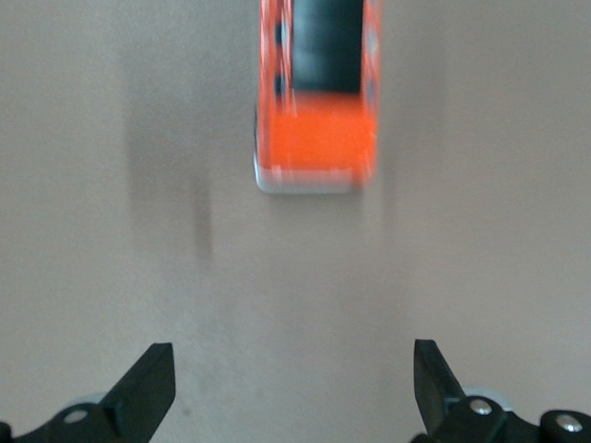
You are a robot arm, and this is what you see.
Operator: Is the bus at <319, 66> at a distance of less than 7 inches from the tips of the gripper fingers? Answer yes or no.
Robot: yes
